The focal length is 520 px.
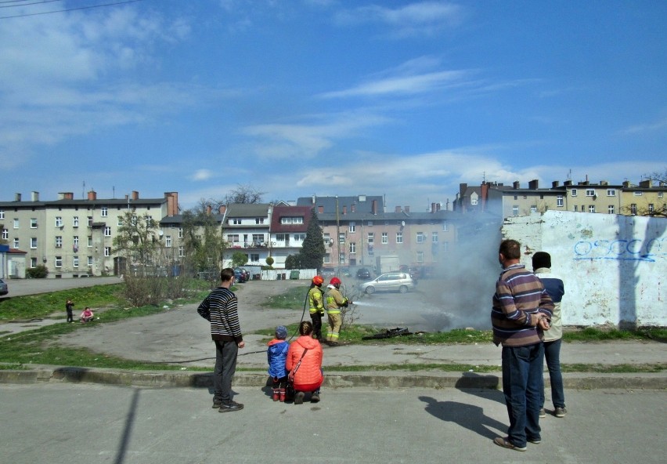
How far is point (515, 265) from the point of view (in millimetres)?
4996

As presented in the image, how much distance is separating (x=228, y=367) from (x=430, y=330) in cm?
924

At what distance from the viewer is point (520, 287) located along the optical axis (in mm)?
4840

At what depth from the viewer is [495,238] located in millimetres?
15680

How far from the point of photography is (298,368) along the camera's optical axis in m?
6.71

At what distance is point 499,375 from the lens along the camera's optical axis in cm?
739

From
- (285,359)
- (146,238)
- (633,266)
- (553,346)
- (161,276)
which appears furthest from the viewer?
(146,238)

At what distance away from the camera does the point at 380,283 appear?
122 feet

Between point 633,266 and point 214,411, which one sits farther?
point 633,266

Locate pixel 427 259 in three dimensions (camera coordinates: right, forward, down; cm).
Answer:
(1184, 6594, 342)

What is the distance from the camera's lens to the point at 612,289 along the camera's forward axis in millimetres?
11039

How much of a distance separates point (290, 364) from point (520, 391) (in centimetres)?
301

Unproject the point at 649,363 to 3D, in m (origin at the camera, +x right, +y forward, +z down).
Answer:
(4.97, 8.20, 2.06)

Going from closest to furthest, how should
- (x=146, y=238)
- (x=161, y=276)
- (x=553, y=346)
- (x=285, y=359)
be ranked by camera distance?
(x=553, y=346), (x=285, y=359), (x=161, y=276), (x=146, y=238)

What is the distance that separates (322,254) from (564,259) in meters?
64.5

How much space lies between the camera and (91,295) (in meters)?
29.3

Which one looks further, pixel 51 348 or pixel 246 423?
pixel 51 348

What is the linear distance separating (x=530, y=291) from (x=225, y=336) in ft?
12.3

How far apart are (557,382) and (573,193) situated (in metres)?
73.3

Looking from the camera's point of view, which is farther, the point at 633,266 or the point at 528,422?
the point at 633,266

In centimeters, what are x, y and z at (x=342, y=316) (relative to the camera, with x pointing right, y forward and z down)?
(20, 1155, 187)

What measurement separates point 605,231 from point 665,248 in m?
1.28

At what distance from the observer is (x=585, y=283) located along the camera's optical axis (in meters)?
11.1
